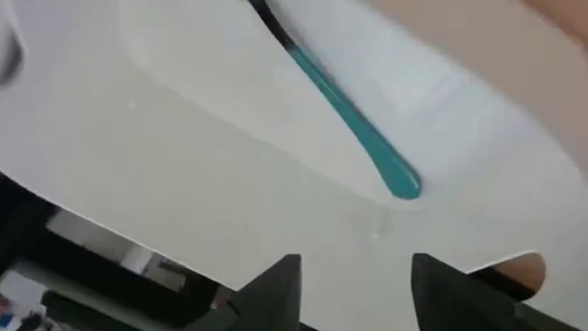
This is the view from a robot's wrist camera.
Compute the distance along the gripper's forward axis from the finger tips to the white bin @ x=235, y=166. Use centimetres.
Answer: 8 cm.
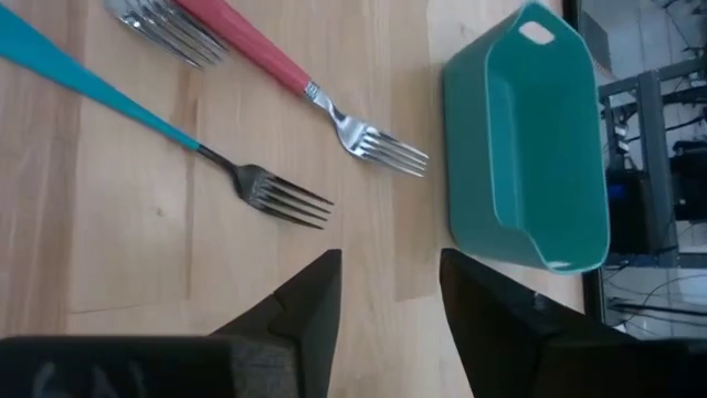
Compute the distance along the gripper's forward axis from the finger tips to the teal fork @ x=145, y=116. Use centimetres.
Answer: 7 cm.
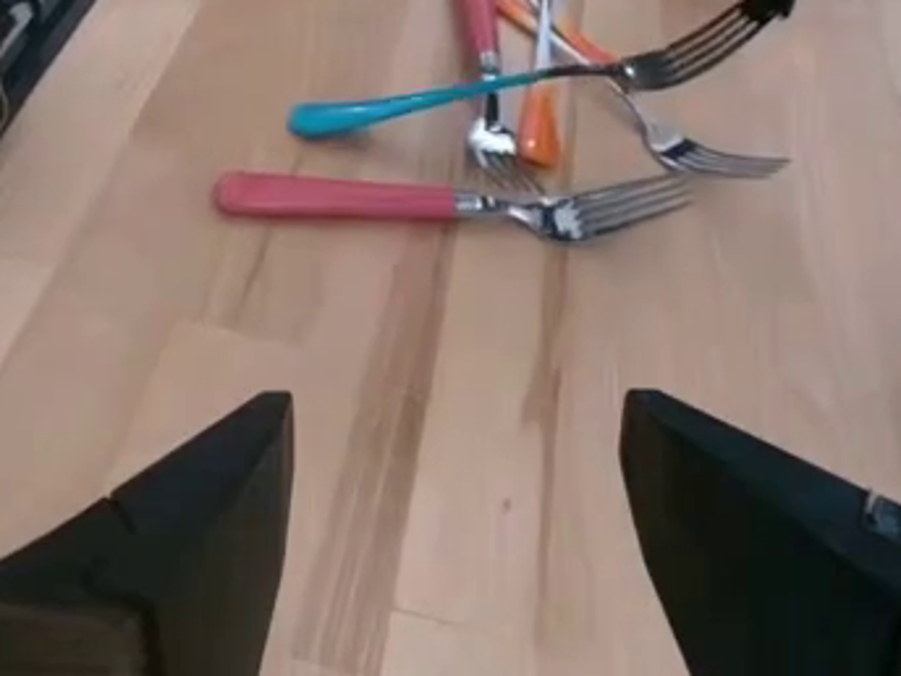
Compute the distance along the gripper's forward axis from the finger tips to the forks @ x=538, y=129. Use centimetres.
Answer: 29 cm.
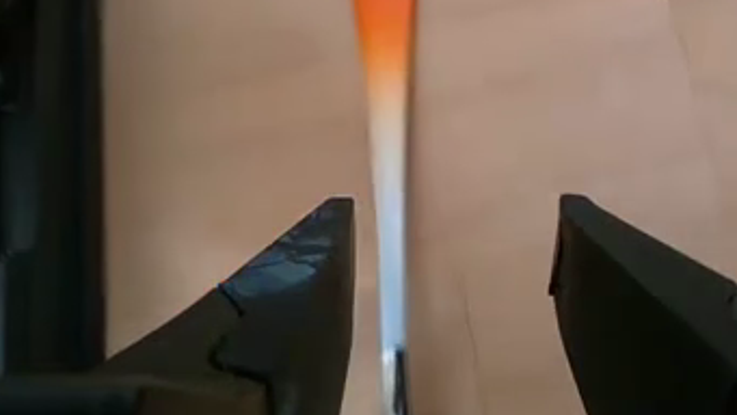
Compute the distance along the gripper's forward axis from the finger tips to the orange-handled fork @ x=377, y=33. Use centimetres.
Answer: 5 cm.
